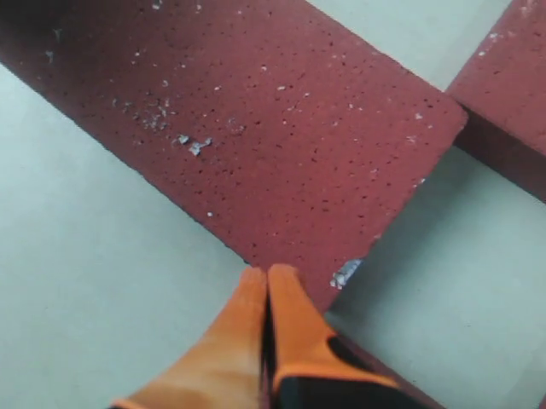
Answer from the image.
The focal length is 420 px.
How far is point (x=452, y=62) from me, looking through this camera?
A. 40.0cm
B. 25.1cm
B
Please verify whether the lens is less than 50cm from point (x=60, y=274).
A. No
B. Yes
B
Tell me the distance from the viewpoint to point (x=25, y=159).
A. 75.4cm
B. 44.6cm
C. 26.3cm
C
